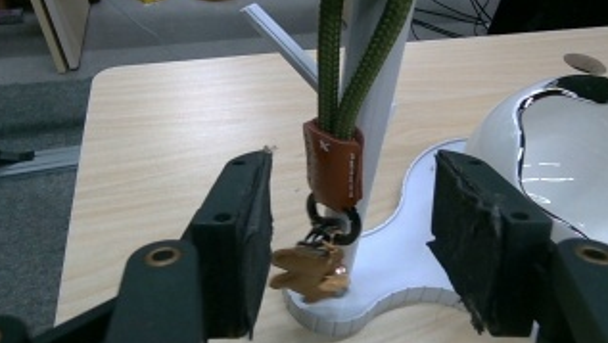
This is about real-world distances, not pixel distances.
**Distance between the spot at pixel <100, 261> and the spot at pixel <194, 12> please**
184.5cm

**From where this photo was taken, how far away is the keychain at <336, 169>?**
14.0cm

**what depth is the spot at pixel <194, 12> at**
188.7cm

